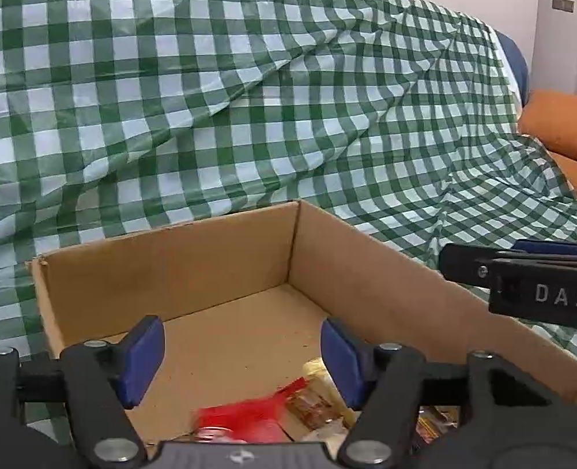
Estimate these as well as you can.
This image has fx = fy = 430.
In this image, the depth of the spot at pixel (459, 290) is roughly 33 centimetres.
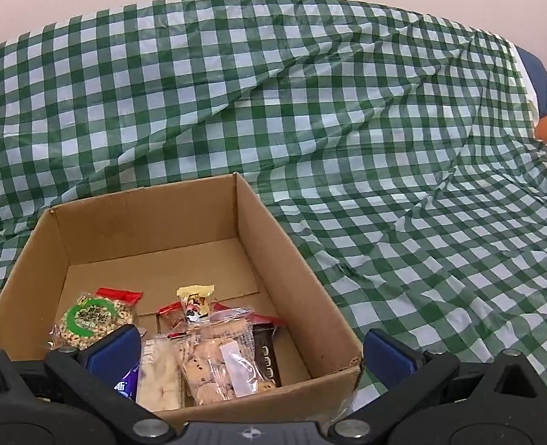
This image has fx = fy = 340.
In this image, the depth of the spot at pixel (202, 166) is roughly 66 centimetres.
